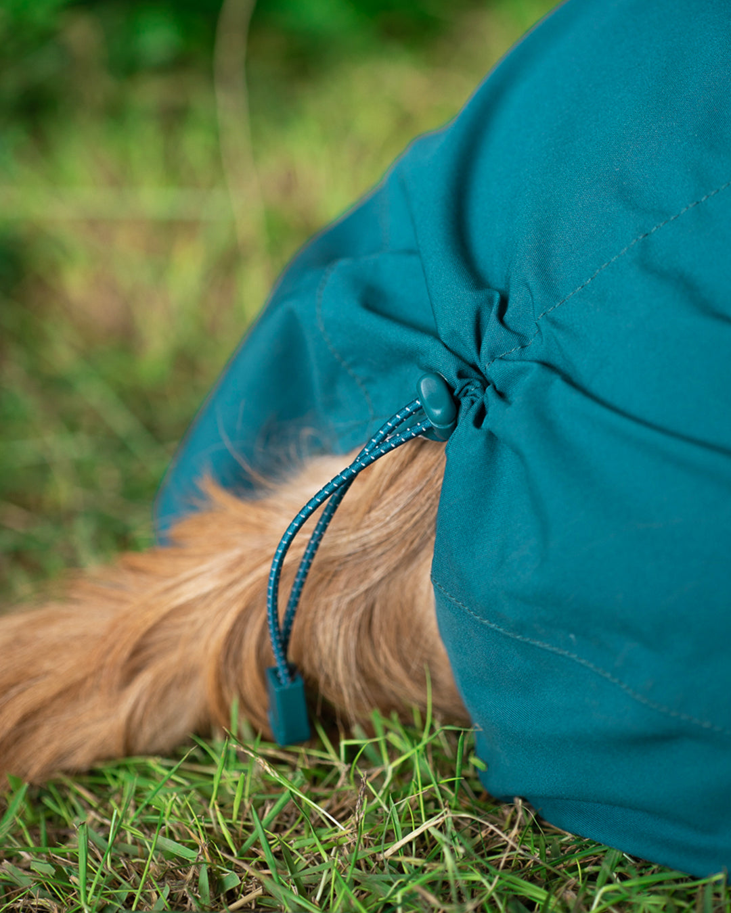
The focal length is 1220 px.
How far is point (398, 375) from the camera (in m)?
0.299
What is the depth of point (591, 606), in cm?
26.2
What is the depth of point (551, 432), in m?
0.268
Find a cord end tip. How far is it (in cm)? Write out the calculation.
Position in the image: (287, 709)
Opposite edges: (274, 665), (294, 744)
Size in the image = sqrt((294 - 274)**2 + (744 - 665)**2) = 81 px
Physical size ~ 2.2 cm
Distance = focal length * physical size / size in the image = 1220 * 2.2 / 81 = 33.1 cm
